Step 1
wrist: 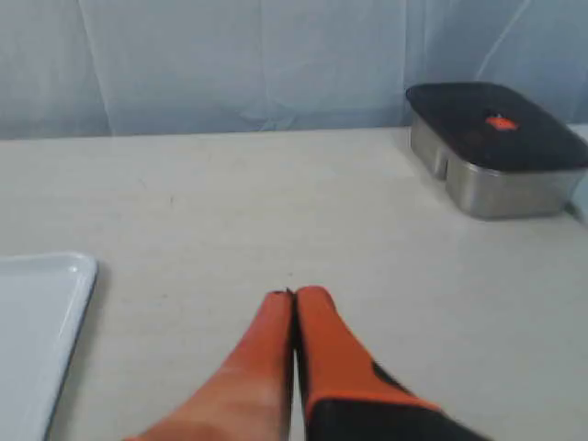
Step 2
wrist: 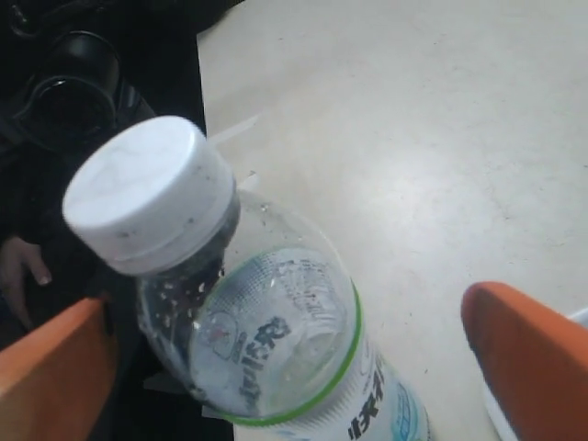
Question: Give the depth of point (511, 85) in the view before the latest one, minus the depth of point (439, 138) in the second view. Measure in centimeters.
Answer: 30.2 cm.

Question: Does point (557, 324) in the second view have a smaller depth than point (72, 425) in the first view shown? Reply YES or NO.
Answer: YES.

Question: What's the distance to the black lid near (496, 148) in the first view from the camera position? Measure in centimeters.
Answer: ~48.1 cm.

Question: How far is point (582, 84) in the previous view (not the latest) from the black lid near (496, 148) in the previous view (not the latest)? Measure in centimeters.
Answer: ~36.7 cm.

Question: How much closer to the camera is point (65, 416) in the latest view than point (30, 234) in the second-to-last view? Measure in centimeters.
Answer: 37.2 cm.

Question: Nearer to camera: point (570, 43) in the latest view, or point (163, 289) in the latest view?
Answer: Point (163, 289) in the latest view.

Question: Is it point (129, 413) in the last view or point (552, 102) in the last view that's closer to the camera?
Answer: Point (552, 102) in the last view.

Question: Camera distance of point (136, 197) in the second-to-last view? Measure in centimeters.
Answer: ~53.1 cm.

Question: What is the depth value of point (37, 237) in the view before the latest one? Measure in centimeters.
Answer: ~46.4 cm.

